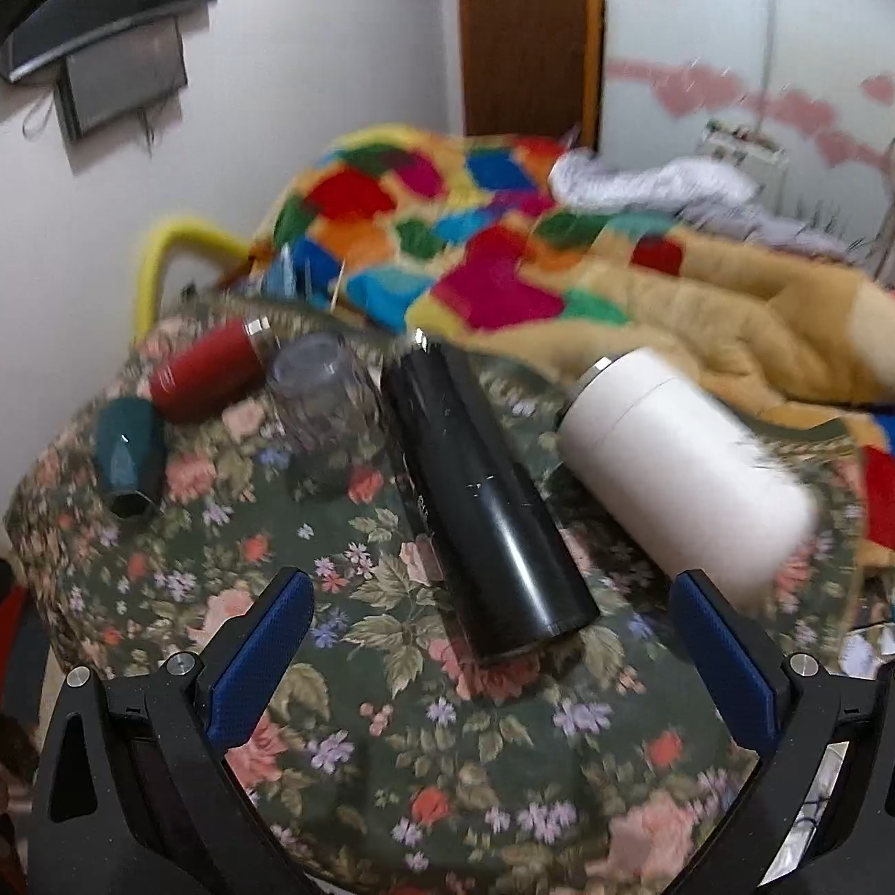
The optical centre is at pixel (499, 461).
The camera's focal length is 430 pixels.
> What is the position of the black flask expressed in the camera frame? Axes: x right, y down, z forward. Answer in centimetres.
1.3, 5.6, 16.8
